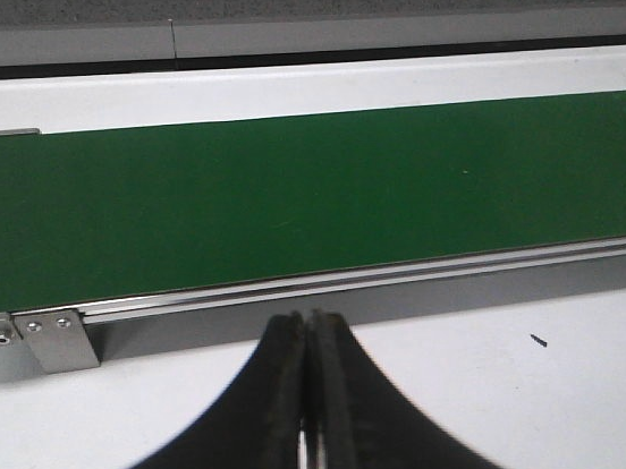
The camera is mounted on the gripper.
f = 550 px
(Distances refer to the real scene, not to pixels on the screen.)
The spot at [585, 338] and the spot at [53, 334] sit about 0.354 metres from each other.
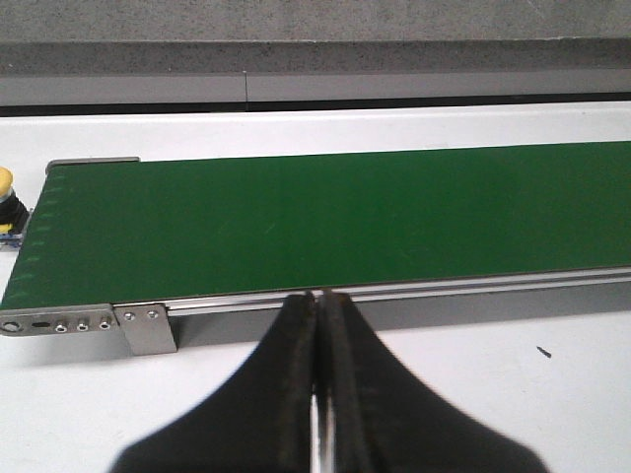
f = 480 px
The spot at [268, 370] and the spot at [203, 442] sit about 0.022 metres from each other.
